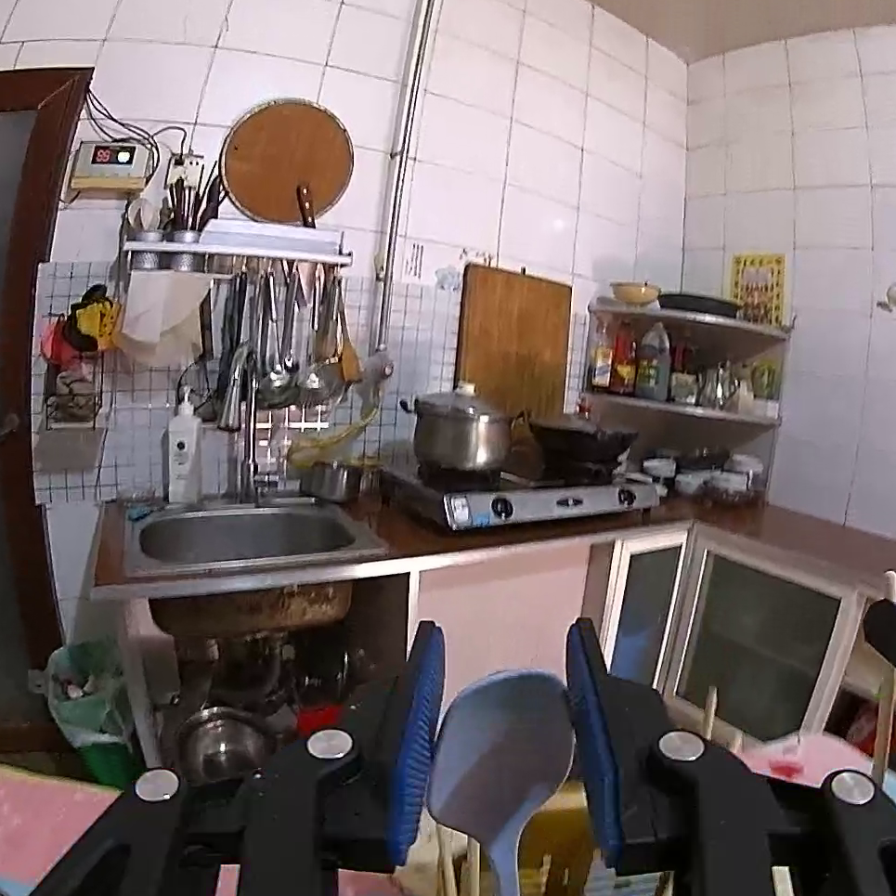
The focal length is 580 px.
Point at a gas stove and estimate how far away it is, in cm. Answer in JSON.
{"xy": [495, 499], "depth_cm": 128.9}
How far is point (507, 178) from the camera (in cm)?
167.4
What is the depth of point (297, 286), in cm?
133.8
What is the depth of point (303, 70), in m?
1.199
